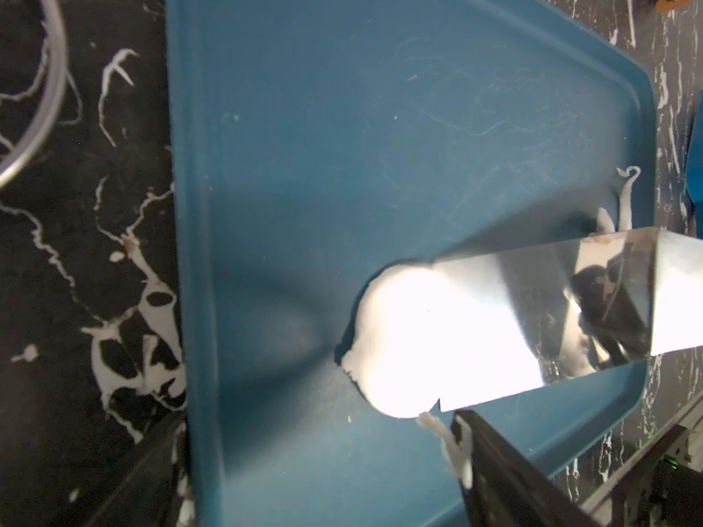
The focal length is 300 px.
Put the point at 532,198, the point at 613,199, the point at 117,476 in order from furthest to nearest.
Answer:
1. the point at 613,199
2. the point at 532,198
3. the point at 117,476

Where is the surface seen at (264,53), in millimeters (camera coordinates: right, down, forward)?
(-30, -67, 98)

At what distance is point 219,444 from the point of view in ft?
0.318

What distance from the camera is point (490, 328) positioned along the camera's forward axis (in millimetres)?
153

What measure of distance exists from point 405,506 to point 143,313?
0.145 meters

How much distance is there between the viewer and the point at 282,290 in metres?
0.106

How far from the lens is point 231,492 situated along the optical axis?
10.1 cm

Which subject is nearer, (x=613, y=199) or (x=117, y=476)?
(x=117, y=476)

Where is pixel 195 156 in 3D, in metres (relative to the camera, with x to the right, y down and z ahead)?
(-0.049, -0.031, 0.089)

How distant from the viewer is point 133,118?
0.083 m

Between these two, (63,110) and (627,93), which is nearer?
(63,110)

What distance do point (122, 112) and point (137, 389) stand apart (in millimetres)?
79

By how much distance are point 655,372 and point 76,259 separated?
49.9 centimetres

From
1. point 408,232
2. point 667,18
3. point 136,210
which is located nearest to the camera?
point 136,210

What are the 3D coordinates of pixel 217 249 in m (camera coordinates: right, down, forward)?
(-0.044, -0.004, 0.093)

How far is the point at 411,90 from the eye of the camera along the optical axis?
133 millimetres

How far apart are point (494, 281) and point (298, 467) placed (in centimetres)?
11.9

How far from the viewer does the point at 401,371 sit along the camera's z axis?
131 millimetres

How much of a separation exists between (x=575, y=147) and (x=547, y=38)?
6.8cm

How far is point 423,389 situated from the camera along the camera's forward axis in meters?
0.137

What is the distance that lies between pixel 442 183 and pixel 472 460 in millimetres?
104

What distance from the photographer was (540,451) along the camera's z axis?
21.5 centimetres

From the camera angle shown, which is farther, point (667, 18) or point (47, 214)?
point (667, 18)
